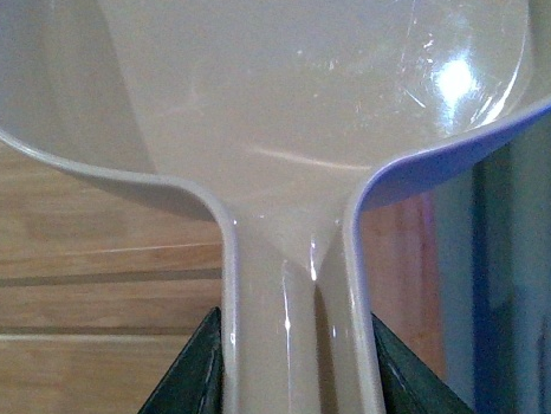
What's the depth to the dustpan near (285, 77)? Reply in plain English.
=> The z-distance from the camera to the dustpan near (285, 77) is 18.8cm.
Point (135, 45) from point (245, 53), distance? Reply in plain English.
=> As the crow flies, point (135, 45) to point (245, 53) is 4.9cm.
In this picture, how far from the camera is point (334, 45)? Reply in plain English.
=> The distance between the lens and point (334, 45) is 18.9cm.
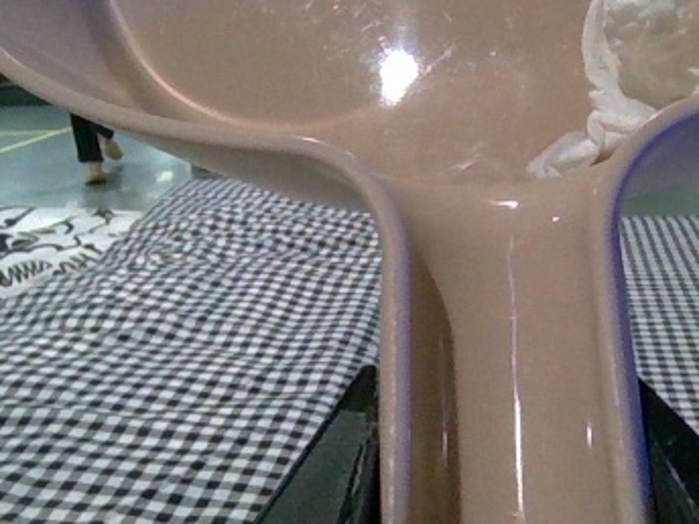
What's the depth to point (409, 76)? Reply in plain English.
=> The z-distance from the camera to point (409, 76) is 17.3cm.
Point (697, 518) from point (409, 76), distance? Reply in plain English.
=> As the crow flies, point (697, 518) to point (409, 76) is 12.1cm.
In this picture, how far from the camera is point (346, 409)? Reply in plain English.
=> The distance between the lens and point (346, 409) is 8.8cm.
